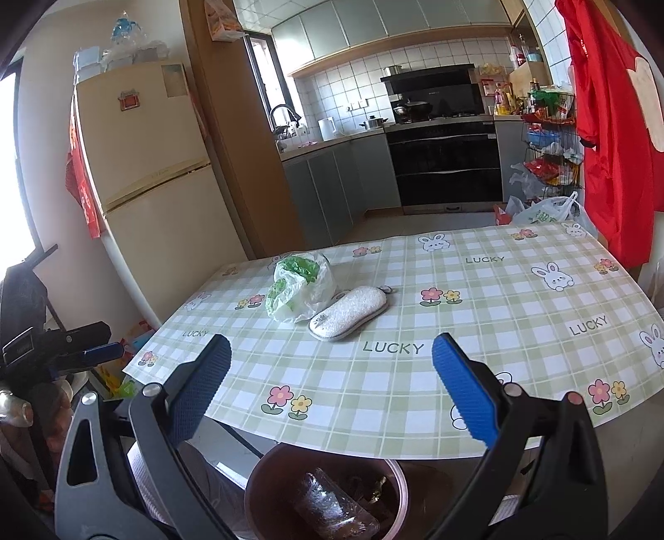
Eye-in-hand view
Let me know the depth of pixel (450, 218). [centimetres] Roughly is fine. About 195cm.
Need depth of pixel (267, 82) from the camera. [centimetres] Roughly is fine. Pixel (267, 82) sits about 221cm away.
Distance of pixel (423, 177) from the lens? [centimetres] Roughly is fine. 199cm or so.
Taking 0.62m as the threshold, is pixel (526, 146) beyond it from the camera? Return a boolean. True
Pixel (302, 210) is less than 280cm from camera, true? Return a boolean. True
